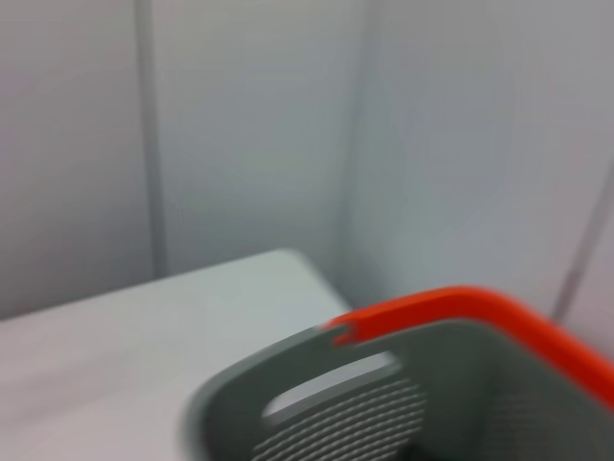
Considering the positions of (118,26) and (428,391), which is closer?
(428,391)

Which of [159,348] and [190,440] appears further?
[159,348]

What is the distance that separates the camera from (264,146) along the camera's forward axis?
778 millimetres

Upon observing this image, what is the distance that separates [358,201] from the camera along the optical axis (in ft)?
2.64

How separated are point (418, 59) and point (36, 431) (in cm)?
52.4

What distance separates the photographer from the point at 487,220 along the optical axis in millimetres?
548

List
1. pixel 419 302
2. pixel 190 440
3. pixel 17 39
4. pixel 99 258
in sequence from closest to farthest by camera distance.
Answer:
1. pixel 190 440
2. pixel 419 302
3. pixel 17 39
4. pixel 99 258

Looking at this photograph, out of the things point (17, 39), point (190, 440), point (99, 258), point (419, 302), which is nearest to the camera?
point (190, 440)

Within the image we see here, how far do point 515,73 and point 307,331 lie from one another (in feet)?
0.93

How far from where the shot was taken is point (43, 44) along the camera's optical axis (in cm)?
63.5

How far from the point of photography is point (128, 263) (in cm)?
81.2

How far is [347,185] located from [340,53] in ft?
0.62

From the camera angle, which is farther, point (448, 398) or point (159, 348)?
point (159, 348)

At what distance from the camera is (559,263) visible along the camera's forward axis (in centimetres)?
46.9

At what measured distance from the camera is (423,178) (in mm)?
645

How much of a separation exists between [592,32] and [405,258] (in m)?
0.35

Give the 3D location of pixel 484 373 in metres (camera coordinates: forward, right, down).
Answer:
(0.456, 0.133, 0.109)

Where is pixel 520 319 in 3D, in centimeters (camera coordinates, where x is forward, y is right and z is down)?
(42.1, 14.9, 6.2)

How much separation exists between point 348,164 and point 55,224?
15.46 inches

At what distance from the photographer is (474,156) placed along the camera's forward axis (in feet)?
1.82

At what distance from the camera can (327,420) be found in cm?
43.0

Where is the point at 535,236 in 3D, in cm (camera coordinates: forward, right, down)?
(49.2, 18.8, 0.3)

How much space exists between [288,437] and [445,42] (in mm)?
397
